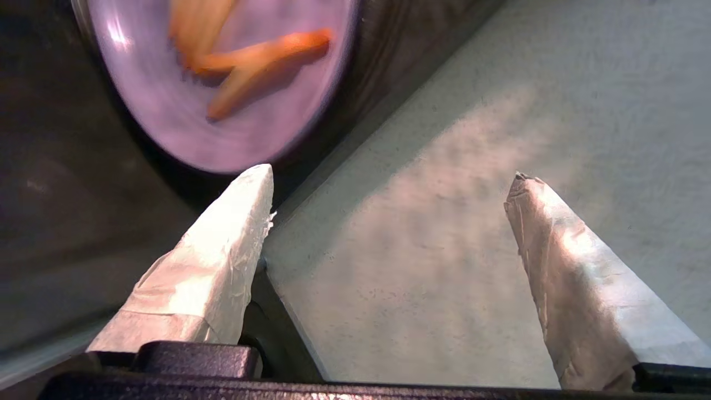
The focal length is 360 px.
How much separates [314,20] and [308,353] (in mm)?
266

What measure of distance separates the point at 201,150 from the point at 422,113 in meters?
0.147

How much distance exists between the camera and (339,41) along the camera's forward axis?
0.183m

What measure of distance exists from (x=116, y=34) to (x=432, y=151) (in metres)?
0.230

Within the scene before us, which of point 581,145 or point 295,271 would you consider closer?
point 581,145

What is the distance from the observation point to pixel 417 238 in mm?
259

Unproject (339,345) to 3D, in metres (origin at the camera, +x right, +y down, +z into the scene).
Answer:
(-0.015, 0.124, 0.306)

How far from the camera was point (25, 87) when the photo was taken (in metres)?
0.276

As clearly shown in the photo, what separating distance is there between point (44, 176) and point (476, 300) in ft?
1.101

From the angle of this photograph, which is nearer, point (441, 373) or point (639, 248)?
point (639, 248)

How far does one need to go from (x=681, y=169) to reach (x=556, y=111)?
0.064 metres

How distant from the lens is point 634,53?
0.576ft

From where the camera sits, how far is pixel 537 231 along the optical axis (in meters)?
0.105

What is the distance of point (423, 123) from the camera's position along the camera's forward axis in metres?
0.241

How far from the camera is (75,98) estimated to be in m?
0.292

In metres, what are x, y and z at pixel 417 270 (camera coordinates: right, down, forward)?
(0.044, 0.051, 0.262)

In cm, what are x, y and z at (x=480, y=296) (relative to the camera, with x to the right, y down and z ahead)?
(8.3, 6.4, 23.9)

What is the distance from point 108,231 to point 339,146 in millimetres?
206

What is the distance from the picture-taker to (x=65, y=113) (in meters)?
0.288

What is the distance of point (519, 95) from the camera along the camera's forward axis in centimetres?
20.9
